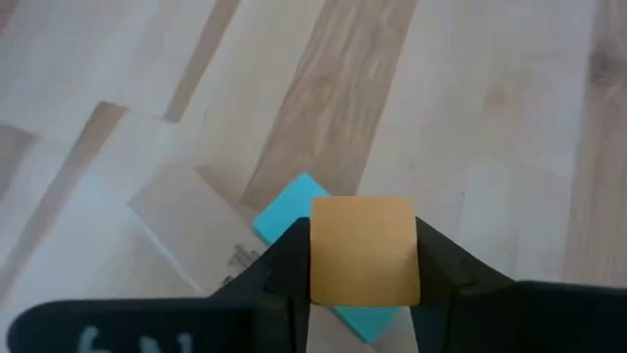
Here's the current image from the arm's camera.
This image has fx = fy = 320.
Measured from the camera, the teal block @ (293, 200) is 5.0in away.
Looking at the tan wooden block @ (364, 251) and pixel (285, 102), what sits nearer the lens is the tan wooden block @ (364, 251).
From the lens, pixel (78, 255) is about 5.4in away.
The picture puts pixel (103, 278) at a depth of 5.2in.
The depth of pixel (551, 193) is 5.4in.
